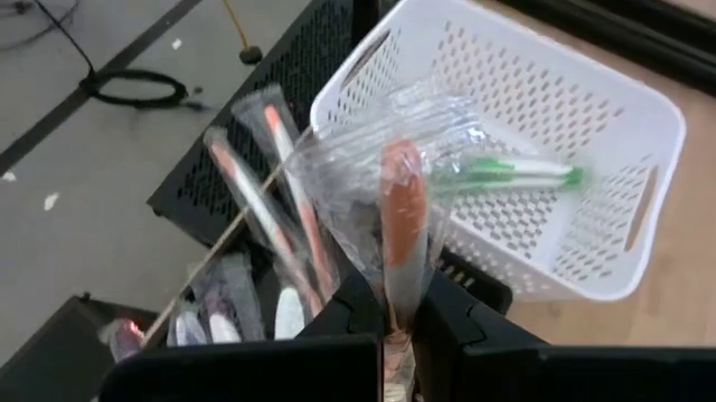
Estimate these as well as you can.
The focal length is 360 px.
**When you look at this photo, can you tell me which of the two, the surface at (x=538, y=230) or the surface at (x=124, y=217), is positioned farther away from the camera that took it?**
The surface at (x=124, y=217).

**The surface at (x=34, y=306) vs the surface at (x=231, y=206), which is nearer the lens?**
The surface at (x=231, y=206).

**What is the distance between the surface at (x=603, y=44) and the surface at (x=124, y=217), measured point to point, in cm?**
126cm.

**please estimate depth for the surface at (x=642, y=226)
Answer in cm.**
19cm.

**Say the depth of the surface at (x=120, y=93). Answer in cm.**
126cm.

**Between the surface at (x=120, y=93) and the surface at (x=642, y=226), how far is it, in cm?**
151cm.

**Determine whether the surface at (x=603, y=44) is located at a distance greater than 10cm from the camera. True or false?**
True.

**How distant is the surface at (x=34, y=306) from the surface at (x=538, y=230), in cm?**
132cm.

